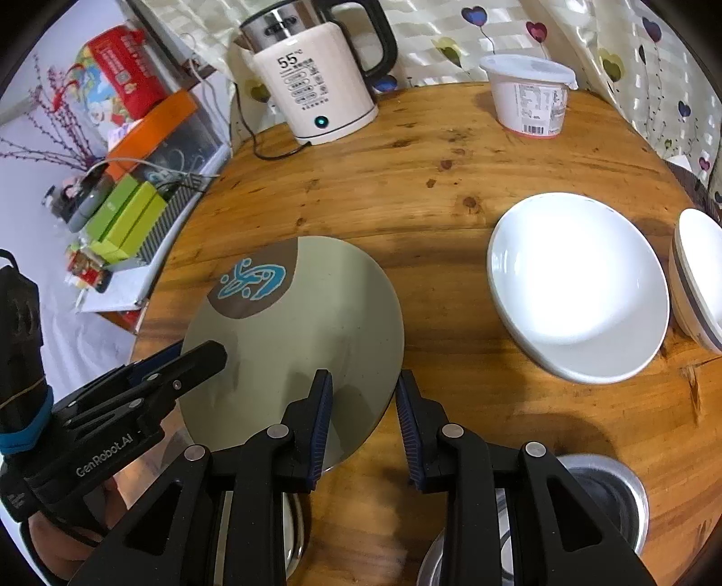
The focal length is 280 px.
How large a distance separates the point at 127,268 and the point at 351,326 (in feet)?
2.011

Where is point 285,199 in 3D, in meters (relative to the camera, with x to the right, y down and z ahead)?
(-0.092, -0.131, 0.316)

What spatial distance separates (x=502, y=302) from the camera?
113 mm

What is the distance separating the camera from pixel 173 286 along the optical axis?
328mm

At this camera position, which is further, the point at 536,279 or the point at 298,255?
the point at 298,255

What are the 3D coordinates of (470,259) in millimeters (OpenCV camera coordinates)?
(83, -35, 196)

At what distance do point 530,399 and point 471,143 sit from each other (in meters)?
0.274

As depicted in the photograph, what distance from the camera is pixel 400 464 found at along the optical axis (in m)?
0.149

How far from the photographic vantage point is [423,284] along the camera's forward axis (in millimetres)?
200

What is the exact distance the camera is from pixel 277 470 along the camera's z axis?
0.213 ft

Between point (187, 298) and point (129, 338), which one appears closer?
point (187, 298)

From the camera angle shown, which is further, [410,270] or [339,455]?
[410,270]

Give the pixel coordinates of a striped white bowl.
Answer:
(700, 280)

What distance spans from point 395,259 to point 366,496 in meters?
0.175

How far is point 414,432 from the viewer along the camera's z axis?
0.081m

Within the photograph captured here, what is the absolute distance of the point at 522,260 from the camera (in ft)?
0.415

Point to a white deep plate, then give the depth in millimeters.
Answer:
(578, 289), 131 millimeters

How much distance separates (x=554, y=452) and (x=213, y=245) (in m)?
0.414

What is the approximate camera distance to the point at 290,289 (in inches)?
6.45
